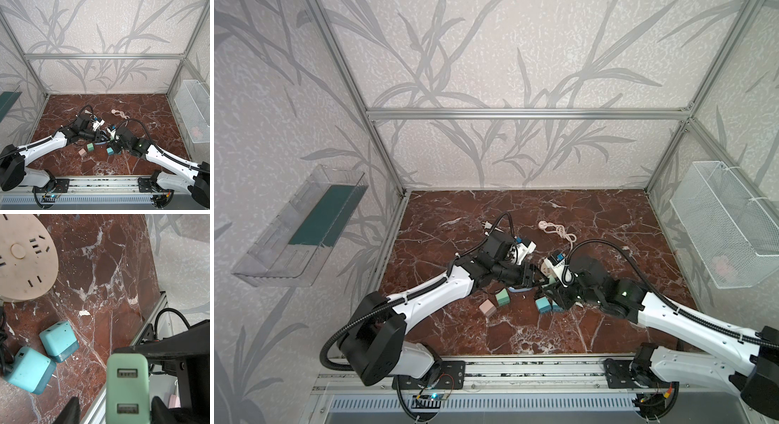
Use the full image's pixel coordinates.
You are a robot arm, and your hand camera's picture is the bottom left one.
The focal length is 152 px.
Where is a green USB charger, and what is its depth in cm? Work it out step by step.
Position in the image: (127, 392)
Edges: (106, 393), (149, 392)
Size in pixels = sqrt((149 - 106)^2 + (393 - 392)^2) = 43 px
Actual size: about 2.5 cm
Distance from the camera = focal length * actual size / size in pixels = 152 * 2.5 / 43 = 8.8 cm
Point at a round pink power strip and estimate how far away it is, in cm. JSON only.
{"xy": [2, 247], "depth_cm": 15.7}
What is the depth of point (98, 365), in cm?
31.4
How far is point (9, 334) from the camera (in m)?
0.186
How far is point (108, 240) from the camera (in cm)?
34.8
